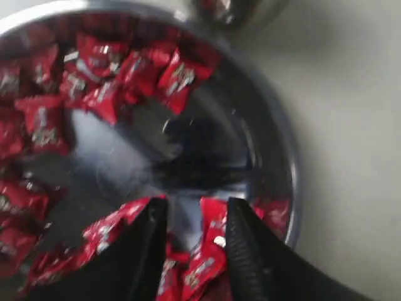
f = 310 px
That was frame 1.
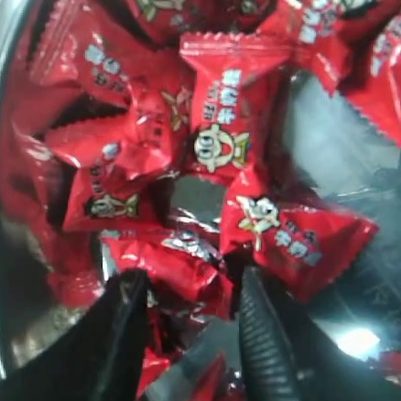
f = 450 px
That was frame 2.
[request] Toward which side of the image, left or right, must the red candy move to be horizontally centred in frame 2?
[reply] left
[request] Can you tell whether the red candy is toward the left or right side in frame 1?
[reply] left
